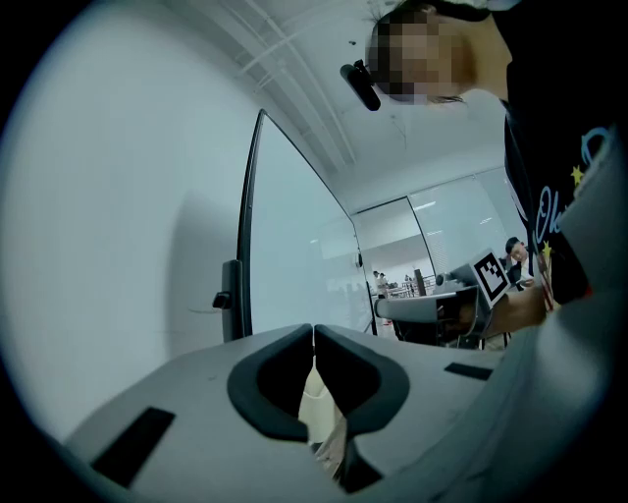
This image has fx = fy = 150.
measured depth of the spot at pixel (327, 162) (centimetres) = 237
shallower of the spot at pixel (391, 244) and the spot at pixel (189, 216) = spot at pixel (189, 216)
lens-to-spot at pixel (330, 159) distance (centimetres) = 232
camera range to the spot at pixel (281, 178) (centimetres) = 36
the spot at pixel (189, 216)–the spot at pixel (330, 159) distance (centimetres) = 251
